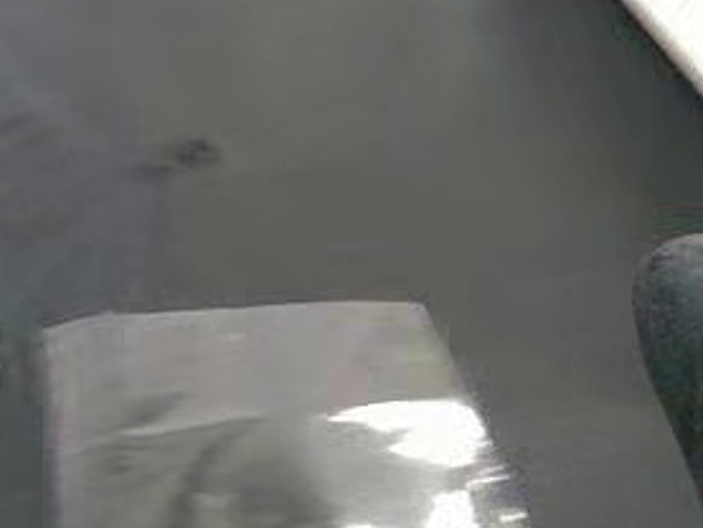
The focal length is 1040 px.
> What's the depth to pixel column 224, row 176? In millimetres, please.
201 millimetres
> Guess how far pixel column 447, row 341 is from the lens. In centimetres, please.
17.9 centimetres
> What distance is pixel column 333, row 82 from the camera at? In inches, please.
8.7 inches
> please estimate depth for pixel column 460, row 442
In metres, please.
0.153 metres
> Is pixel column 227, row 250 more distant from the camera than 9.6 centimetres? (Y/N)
Y
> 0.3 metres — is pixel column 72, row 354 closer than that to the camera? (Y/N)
Y
